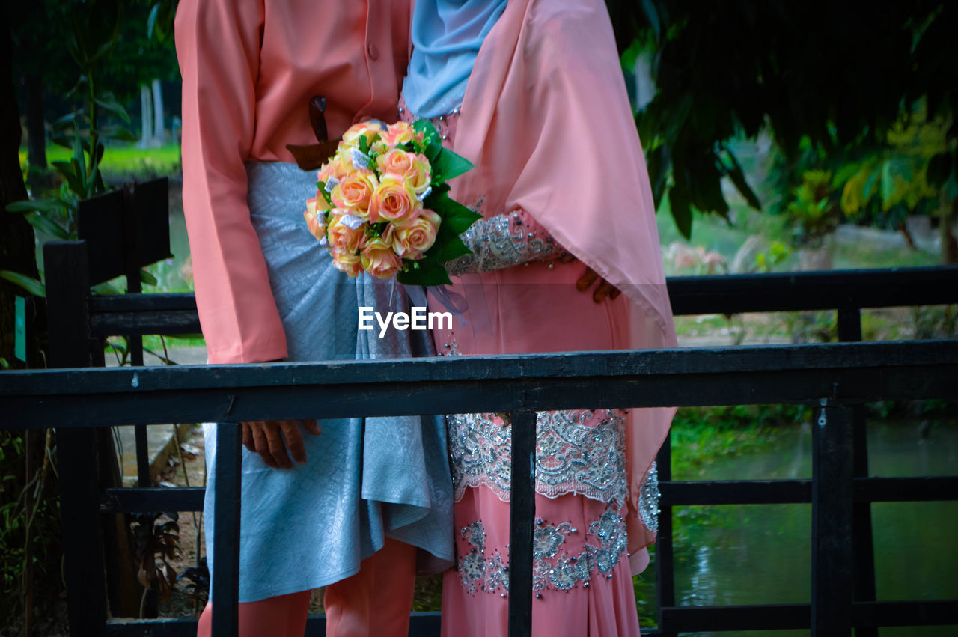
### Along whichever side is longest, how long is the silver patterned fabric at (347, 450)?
Around 0.60 m, longest side.

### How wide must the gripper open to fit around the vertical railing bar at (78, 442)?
Around 0.07 m, I'd say.

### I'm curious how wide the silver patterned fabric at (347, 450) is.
I'd put it at 0.35 m.

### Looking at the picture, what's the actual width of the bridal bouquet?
Roughly 0.24 m.

